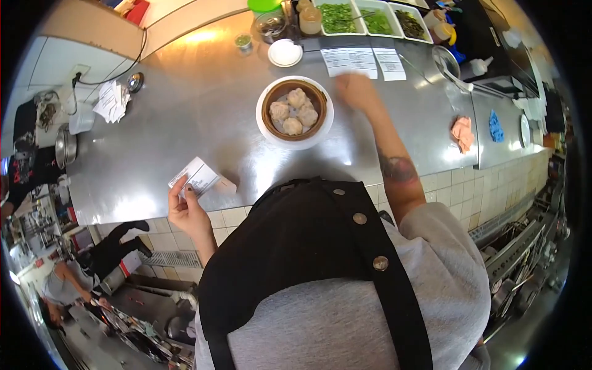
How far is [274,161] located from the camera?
502 millimetres

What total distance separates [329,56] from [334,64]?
3.2cm

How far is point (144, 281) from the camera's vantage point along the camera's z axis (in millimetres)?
1660

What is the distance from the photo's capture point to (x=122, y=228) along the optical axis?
1.314m

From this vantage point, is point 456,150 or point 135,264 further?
point 135,264

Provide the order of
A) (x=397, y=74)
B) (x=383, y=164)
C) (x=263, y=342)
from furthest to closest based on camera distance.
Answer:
(x=397, y=74) → (x=383, y=164) → (x=263, y=342)

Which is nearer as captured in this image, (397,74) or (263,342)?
(263,342)

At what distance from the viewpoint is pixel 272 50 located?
0.399m

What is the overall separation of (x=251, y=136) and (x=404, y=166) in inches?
14.34

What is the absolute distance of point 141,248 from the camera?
1559 millimetres

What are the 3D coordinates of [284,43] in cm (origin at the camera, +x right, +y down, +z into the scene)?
(-1.3, -36.5, 39.2)

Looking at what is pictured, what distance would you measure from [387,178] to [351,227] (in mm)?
213

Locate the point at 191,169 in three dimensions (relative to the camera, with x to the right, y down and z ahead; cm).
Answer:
(-17.9, -2.9, 31.8)

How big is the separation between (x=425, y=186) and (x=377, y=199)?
1.112m

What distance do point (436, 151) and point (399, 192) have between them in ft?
0.995

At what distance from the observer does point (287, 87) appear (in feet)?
1.300

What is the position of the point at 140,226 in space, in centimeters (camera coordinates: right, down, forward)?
(-152.8, 41.7, 149.0)

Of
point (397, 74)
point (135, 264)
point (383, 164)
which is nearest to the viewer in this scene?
point (383, 164)

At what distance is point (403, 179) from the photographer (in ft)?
1.013

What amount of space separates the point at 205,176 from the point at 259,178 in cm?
19.4

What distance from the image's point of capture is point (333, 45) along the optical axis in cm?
41.0

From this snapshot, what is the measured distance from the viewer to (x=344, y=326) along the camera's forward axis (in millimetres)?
119
